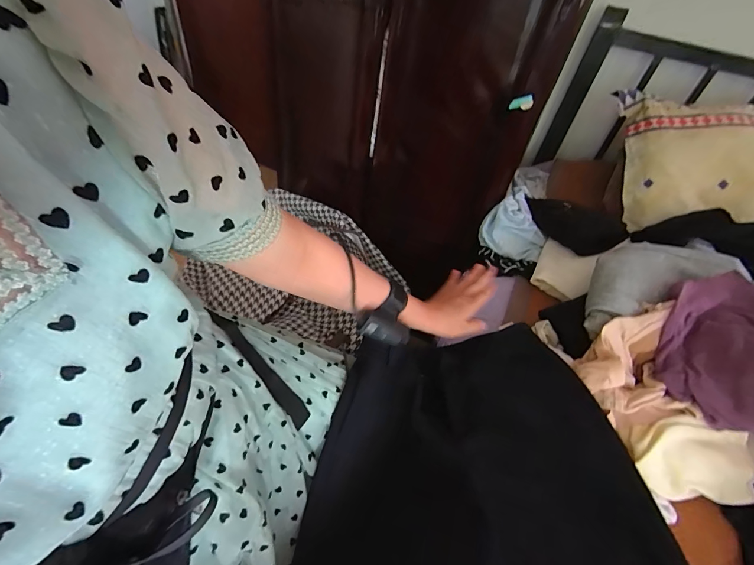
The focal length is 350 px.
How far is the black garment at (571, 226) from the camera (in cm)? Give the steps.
Edges: (529, 209), (628, 236)
Real size ≈ 24.4 cm
Size in the image = √((628 − 529)² + (236 − 209)²) = 103 px
Distance = focal length × real size ÷ size in the image = 350 × 24.4 ÷ 103 = 82.9 cm
